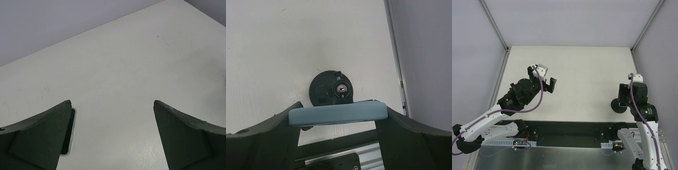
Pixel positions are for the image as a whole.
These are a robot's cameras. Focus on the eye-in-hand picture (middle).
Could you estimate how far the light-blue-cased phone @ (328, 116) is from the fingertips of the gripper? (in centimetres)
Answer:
~4.7 cm
